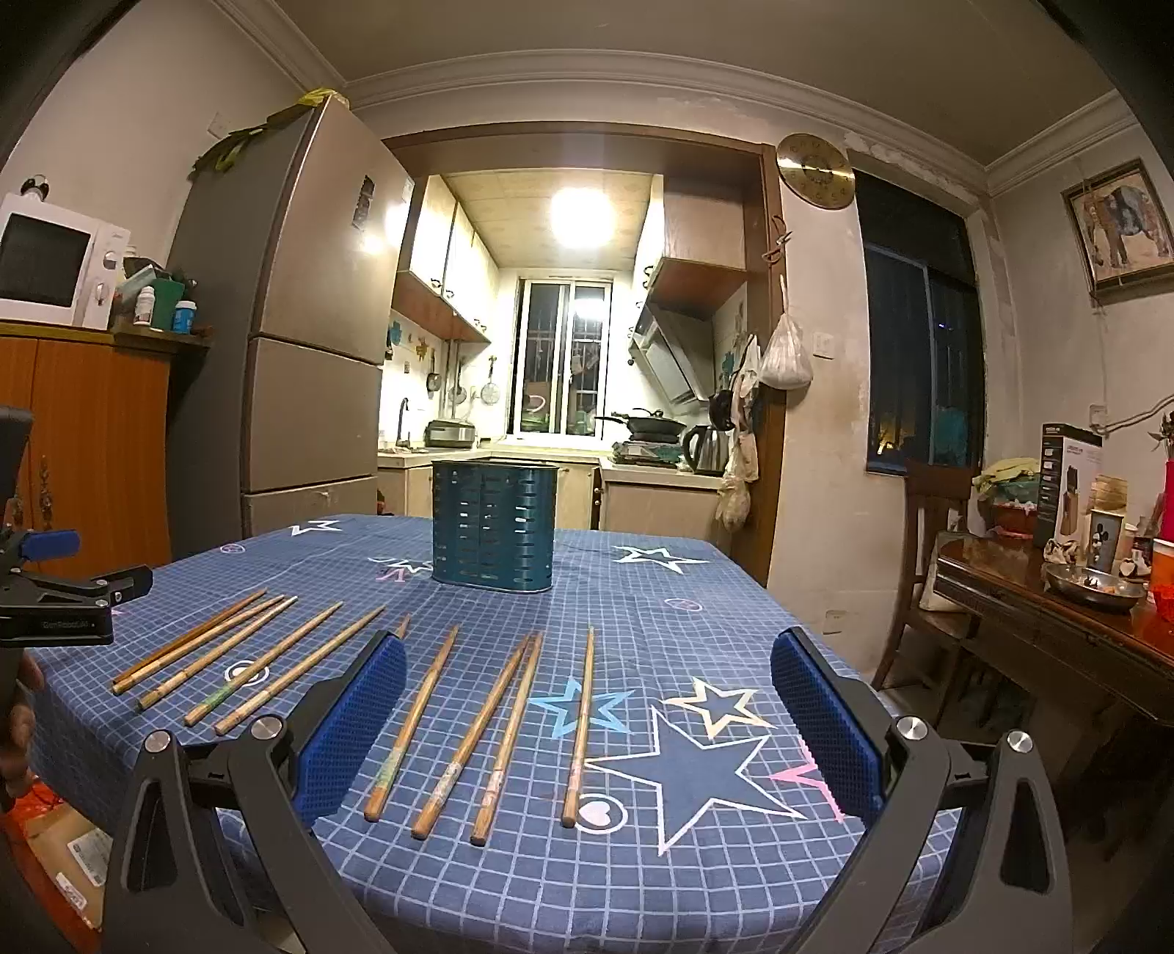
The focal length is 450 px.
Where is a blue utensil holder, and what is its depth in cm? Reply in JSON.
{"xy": [491, 511], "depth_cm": 48.6}
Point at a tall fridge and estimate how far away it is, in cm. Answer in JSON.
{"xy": [287, 240], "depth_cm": 74.2}
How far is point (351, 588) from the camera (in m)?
0.445
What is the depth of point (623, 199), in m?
2.181
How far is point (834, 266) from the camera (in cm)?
131.9
